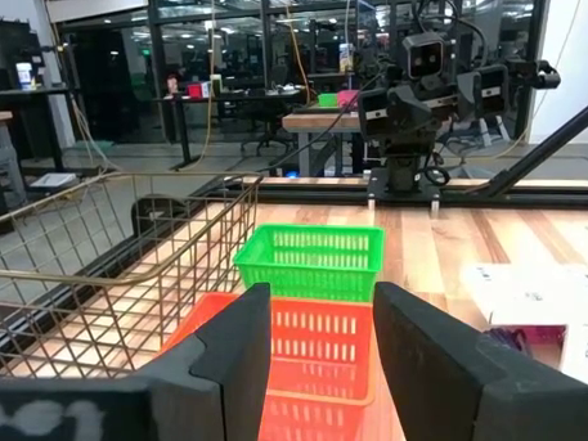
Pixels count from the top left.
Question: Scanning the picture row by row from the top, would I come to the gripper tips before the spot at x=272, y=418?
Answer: Yes.

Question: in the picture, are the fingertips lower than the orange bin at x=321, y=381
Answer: No.

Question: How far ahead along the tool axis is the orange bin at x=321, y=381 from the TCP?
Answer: Estimated 0.181 meters.

